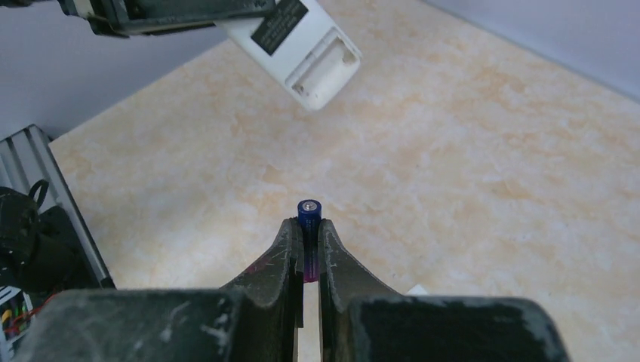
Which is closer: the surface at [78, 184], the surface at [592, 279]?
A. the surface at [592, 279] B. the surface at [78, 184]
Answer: A
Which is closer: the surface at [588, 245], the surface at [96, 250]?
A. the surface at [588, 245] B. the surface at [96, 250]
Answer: A
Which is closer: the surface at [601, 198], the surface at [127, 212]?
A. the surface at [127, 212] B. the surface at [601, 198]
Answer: B
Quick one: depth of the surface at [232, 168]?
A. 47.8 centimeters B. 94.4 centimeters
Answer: A
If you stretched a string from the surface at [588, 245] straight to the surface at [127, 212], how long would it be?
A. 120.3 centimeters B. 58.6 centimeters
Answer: B
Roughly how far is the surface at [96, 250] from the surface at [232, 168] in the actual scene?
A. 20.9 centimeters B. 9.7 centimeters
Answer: A
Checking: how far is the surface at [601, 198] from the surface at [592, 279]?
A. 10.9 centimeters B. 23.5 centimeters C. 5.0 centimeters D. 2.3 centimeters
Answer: A
